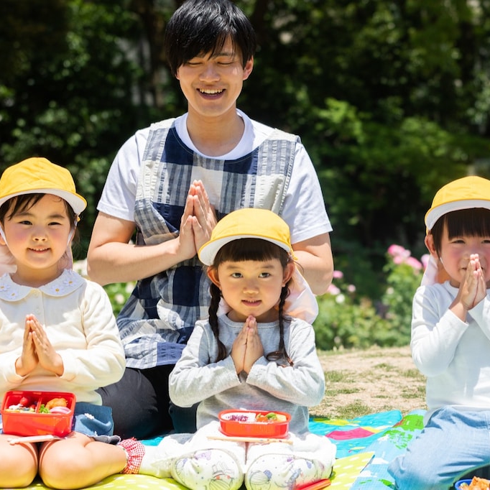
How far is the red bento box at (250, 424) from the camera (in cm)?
295.3
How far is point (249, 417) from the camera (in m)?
2.990
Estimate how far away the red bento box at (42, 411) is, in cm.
290.4
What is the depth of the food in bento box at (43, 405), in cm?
295.7
